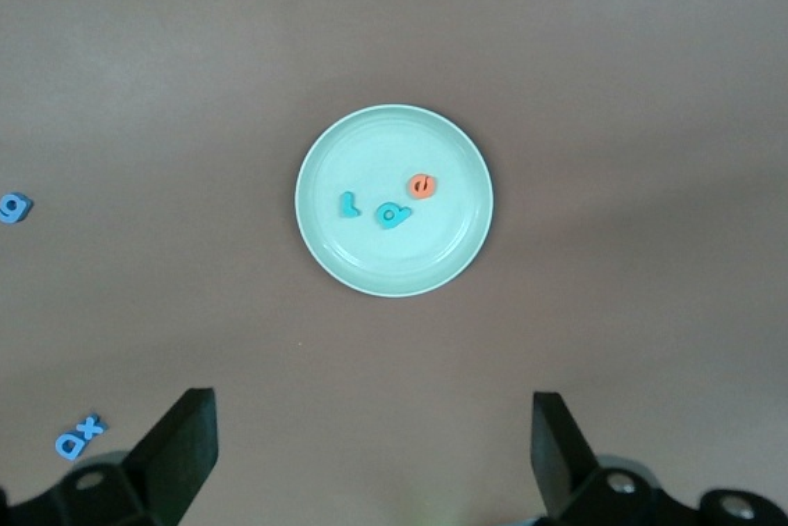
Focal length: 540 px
[request] How far is the fingertip position from the blue plate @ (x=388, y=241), in cm?
[reply] 41.1
